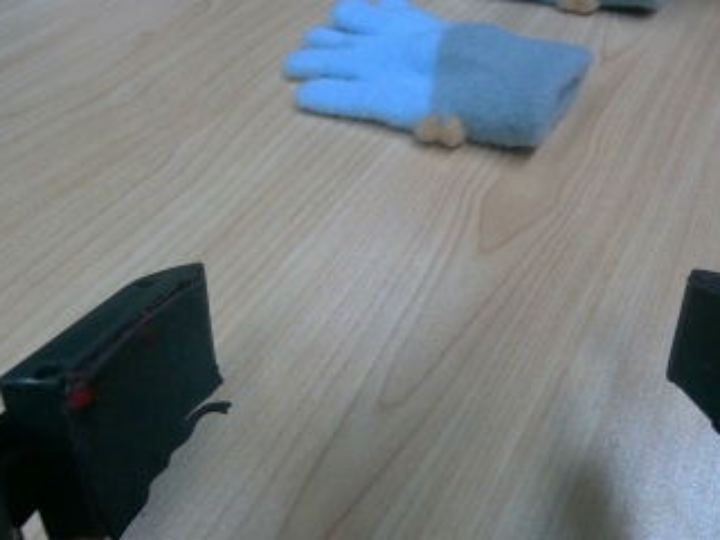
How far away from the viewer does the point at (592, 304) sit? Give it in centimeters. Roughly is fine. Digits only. 13
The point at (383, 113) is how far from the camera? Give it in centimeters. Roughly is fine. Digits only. 19
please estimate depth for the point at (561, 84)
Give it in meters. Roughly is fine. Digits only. 0.17
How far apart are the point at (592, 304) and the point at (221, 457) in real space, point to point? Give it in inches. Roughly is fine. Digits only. 4
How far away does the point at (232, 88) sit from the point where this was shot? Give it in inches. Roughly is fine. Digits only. 9
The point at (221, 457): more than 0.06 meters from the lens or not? yes
